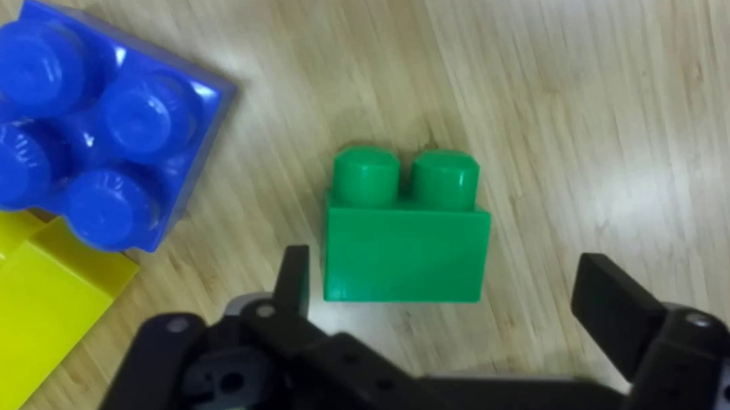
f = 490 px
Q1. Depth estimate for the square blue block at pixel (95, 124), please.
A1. About 6 inches

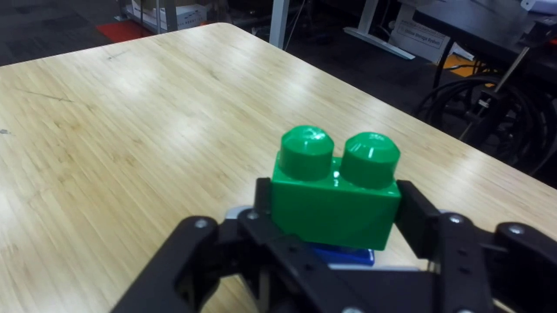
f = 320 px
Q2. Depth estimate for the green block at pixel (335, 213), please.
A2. About 6 inches

